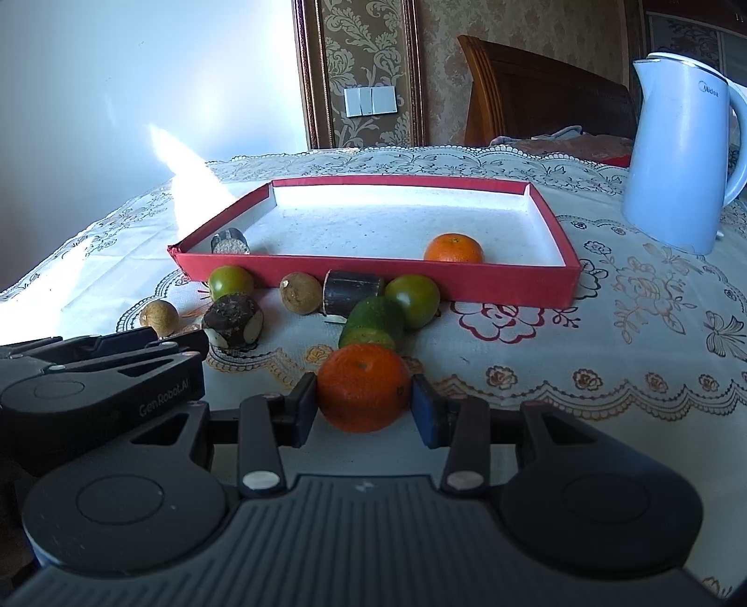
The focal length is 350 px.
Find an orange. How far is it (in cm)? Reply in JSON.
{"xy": [364, 380], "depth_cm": 12.6}
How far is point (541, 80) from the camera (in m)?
1.15
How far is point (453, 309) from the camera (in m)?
0.23
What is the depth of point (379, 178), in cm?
37.8
